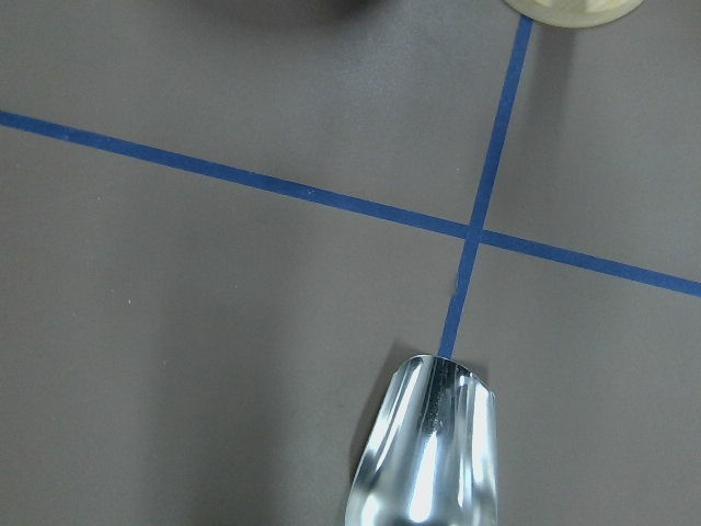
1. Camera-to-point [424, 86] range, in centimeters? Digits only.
35.4
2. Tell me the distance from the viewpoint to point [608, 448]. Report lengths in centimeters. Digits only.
35.8
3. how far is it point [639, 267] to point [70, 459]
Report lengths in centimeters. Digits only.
41.6
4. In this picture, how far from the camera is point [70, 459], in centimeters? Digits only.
34.3
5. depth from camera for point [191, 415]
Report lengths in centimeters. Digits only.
34.7
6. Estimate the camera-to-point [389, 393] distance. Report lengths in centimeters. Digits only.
34.0
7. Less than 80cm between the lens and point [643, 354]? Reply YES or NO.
YES.
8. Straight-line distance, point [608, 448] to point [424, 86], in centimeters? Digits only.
28.7
